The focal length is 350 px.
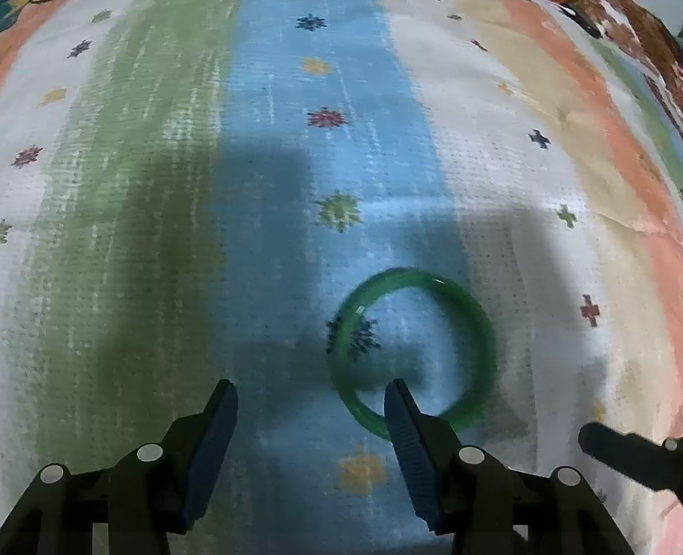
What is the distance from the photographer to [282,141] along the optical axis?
0.167 meters

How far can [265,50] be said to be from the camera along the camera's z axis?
0.191 m

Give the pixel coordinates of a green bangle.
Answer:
[417,351]

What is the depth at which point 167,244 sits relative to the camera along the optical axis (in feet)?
0.461

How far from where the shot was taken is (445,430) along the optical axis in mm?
85

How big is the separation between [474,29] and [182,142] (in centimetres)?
28.6

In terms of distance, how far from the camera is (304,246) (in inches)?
5.93

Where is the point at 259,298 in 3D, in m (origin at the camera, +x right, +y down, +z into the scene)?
(-0.034, 0.008, 0.141)

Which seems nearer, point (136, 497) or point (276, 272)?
point (136, 497)

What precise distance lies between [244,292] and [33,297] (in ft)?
0.347

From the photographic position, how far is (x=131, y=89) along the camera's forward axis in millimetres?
166

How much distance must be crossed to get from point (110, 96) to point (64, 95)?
0.149 feet

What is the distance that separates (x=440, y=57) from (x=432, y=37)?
31 millimetres

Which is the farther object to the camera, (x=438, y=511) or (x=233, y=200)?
(x=233, y=200)

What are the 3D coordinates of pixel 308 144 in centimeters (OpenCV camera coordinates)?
(-1.6, -6.8, 16.8)

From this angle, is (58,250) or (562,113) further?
(562,113)

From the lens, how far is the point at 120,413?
11.1cm

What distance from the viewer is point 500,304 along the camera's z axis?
0.507ft

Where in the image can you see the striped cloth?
(190, 155)
